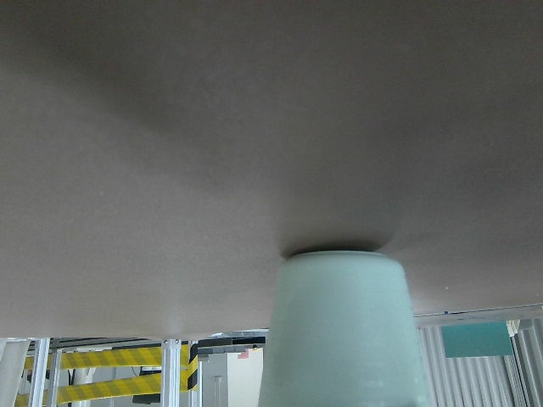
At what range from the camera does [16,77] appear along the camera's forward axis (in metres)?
0.062

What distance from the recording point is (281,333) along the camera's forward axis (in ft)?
0.520

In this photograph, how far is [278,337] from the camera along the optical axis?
0.159m

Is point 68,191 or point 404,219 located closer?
point 68,191

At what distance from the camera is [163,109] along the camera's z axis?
7.3 cm

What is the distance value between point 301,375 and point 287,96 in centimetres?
10.9

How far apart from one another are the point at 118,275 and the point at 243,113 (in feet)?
0.565

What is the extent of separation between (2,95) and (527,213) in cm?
16.4

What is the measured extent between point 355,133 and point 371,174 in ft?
0.077

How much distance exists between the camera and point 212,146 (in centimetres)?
8.7

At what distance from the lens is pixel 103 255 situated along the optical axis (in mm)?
173

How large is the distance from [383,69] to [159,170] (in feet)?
0.187

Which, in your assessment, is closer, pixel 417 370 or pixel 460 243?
pixel 417 370

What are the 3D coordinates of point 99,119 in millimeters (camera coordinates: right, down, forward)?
(-33, -16, 75)

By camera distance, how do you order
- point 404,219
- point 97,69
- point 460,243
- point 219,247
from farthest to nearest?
point 460,243, point 219,247, point 404,219, point 97,69

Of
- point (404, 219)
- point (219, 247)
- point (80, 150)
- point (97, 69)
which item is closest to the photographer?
point (97, 69)

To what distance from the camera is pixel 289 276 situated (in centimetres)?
17.1

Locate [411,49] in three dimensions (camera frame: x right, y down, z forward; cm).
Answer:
(2.2, -2.4, 6.2)

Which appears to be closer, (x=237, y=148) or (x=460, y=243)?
(x=237, y=148)

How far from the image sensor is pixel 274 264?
210 mm

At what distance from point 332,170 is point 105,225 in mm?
80

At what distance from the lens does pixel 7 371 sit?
50.79 inches

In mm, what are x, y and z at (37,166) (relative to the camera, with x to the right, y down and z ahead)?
(-54, -9, 91)
